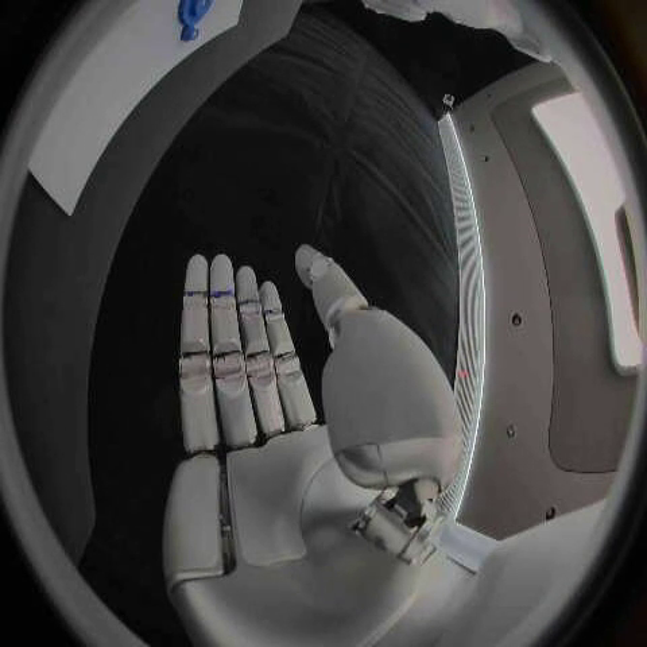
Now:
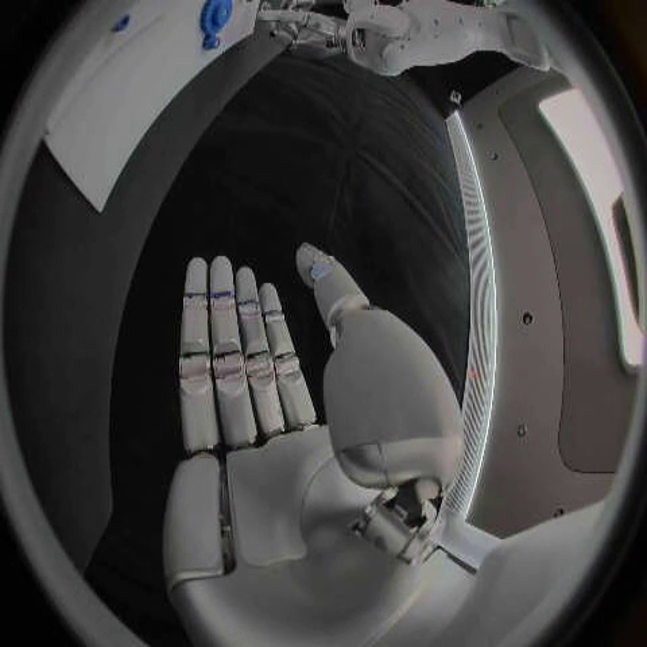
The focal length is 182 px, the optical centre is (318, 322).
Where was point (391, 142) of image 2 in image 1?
[382, 141]
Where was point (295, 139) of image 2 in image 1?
[284, 136]
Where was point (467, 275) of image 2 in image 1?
[456, 276]
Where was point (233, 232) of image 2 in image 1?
[217, 232]
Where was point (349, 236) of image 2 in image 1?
[337, 236]
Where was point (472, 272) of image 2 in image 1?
[461, 273]
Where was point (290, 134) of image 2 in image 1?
[278, 130]
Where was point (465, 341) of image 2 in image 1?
[454, 342]
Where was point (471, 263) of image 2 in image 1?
[460, 264]
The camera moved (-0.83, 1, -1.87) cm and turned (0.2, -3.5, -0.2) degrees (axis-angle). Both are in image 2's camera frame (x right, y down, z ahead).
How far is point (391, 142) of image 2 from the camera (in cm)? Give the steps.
Same point in image 1: (382, 141)
Lens distortion: too large to triangulate
Estimated depth ≈ 92.7 cm
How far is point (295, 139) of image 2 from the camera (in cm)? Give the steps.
Same point in image 1: (284, 136)
Lens distortion: too large to triangulate
Estimated depth ≈ 65.4 cm
